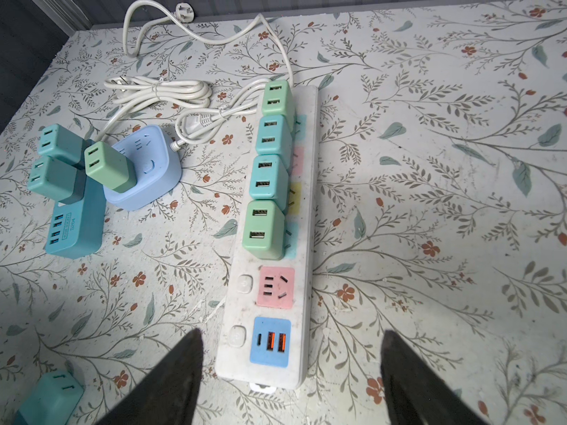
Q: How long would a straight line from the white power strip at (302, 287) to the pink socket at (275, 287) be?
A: ~2.5 centimeters.
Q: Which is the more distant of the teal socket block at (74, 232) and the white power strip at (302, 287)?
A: The teal socket block.
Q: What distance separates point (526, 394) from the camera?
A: ~17.7 centimeters.
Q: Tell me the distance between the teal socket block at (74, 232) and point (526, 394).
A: ~47.6 centimeters.
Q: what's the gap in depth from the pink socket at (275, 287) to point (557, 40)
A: ~3.9 centimeters.
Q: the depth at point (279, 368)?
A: ~20.0 centimeters.
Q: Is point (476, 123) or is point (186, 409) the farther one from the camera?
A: Point (476, 123).
